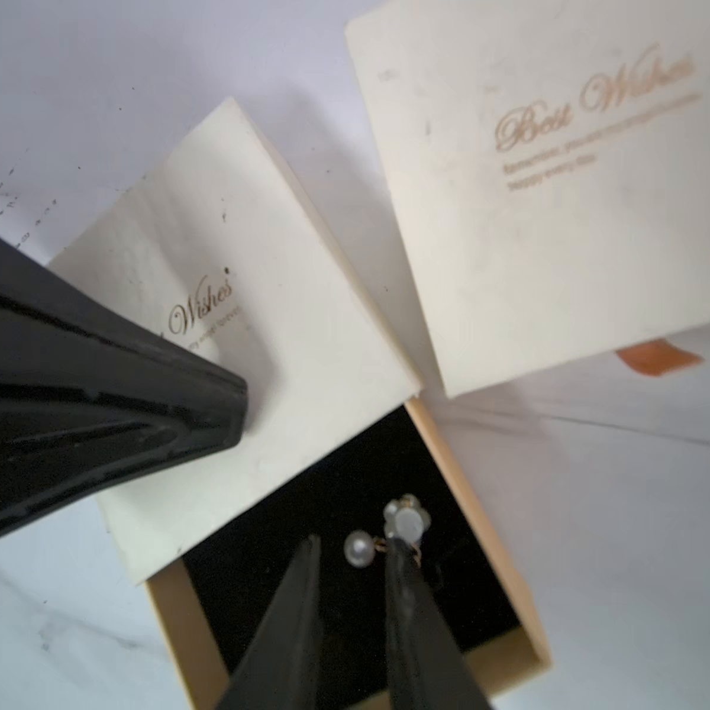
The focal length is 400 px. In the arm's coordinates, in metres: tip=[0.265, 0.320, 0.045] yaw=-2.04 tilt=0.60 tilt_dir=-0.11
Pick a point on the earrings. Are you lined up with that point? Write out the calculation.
Earrings: at (404, 523)
Going straight down, the gripper lands at: (359, 556)
Offset right in the image ≈ 0.011 m
Offset up in the image ≈ 0.009 m
Image right, in the arm's axes = (cos(yaw), sin(yaw)) = (cos(-2.04), sin(-2.04)) = (-0.452, -0.892)
Image up, in the arm's axes = (-sin(yaw), cos(yaw)) = (0.892, -0.452)
Move = offset right × image right + offset up × image up = 0.011 × (-0.452, -0.892) + 0.009 × (0.892, -0.452) = (0.003, -0.014) m
Target = tip + move = (0.265, 0.320) + (0.003, -0.014) = (0.268, 0.306) m
Length of the move = √(0.003² + (-0.014)²) = 0.014 m
Lined up (within 0.02 m)? 0.014 < 0.02, so yes
